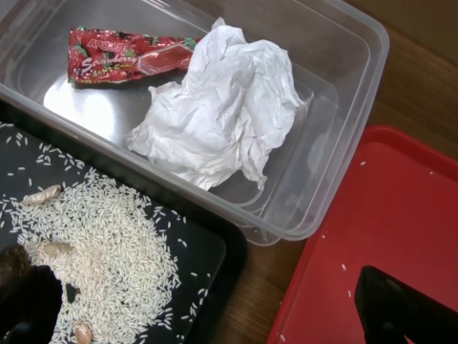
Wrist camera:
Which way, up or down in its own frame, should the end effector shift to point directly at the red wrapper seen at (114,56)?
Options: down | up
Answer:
up
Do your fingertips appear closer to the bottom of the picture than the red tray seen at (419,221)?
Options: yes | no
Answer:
yes
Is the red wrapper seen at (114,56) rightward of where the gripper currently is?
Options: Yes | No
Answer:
No
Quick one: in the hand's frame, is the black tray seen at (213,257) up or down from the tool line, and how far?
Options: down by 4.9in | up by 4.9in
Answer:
down by 4.9in
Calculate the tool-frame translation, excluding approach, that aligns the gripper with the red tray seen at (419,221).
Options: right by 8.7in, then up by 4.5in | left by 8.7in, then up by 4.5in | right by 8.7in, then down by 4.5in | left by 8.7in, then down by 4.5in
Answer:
right by 8.7in, then down by 4.5in
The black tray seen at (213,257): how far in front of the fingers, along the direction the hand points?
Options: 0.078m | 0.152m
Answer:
0.152m
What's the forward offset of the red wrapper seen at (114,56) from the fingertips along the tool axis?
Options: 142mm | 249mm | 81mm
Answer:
249mm
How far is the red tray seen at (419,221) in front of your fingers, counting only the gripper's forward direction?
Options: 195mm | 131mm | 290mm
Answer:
195mm
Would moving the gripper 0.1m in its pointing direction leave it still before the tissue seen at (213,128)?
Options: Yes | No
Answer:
Yes
